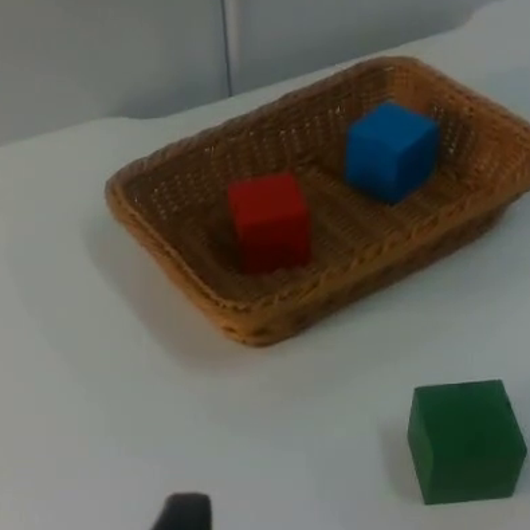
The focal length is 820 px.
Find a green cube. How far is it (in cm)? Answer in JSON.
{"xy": [466, 440], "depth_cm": 44.2}
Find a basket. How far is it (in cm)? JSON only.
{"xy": [242, 322], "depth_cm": 50.2}
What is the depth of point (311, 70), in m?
0.849
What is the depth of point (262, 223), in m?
0.565
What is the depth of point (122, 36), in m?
0.739
